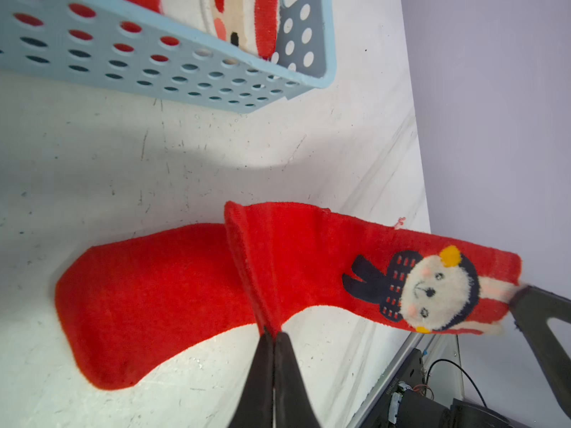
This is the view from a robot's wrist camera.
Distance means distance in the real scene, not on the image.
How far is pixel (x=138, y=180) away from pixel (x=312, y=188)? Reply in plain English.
Going straight from pixel (x=138, y=180) to pixel (x=312, y=188) covers 166 mm.
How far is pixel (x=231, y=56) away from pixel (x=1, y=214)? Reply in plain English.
Going straight from pixel (x=231, y=56) to pixel (x=1, y=214) covers 132 mm.
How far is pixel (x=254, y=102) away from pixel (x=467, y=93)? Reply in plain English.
Going straight from pixel (x=254, y=102) to pixel (x=467, y=93) covers 472 mm.
